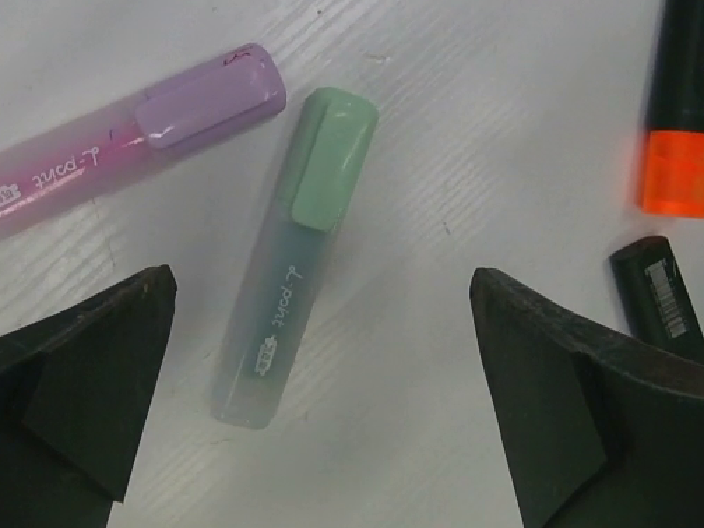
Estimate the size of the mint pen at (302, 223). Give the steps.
Real size ≈ 12.2 cm
Edge pixels: (233, 423), (347, 94)
Size in the image = √((347 - 233)² + (423 - 94)²) = 348 px
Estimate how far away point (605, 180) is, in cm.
21.3
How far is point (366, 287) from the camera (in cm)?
19.9
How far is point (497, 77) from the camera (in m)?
0.198
